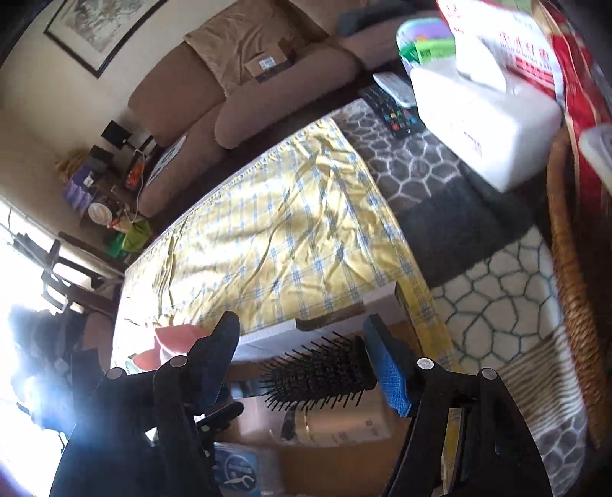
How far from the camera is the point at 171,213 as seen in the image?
3.378 ft

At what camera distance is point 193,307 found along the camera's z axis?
0.344 meters

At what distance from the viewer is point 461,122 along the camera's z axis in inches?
6.60

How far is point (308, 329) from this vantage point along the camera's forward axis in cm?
17.5

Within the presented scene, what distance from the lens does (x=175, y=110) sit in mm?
1104

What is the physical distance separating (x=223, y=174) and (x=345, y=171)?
726 mm

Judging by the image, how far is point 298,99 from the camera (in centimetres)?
72.1

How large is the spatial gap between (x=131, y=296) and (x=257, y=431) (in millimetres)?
542

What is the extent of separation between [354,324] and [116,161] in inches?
82.51

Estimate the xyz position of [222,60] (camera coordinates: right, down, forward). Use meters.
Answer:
(-0.417, -1.027, 0.880)

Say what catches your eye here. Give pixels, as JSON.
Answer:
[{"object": "hairbrush", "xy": [321, 379]}, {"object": "white tissue box", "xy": [486, 119]}]

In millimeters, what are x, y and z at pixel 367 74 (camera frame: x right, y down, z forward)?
(245, -658, 654)

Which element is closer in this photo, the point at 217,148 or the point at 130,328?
the point at 130,328

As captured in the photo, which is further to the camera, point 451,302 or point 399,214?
point 399,214

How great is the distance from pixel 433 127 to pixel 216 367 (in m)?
0.327

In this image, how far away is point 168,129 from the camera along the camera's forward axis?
3.877 ft

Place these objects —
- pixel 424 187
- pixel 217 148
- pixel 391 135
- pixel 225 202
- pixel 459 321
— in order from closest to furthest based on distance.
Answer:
pixel 459 321, pixel 424 187, pixel 391 135, pixel 225 202, pixel 217 148

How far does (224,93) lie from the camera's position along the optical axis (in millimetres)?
1074
